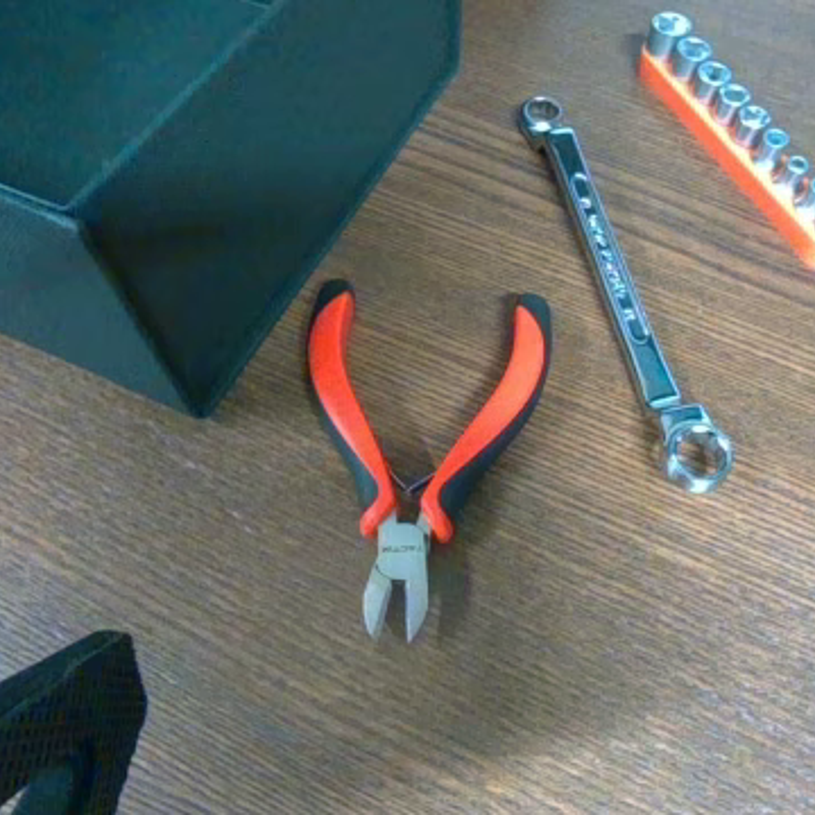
end effector lateral offset to the wrench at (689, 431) (cm; count right as positive) = 5.4
forward reach from the fingertips to the wrench (cm) = 11.4
